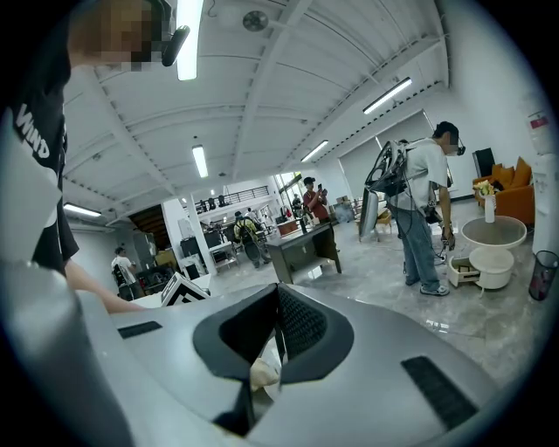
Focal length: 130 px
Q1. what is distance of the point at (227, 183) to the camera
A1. around 3.78 metres

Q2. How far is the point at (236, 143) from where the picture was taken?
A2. around 2.58 metres

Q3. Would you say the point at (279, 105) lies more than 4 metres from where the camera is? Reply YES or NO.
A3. NO

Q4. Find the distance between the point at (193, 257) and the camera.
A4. around 3.18 metres

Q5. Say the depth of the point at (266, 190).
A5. around 4.36 metres

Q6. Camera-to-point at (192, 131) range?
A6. around 1.75 metres

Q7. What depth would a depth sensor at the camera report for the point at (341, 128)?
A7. around 3.05 metres

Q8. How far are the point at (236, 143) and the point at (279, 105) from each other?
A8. around 1.22 metres

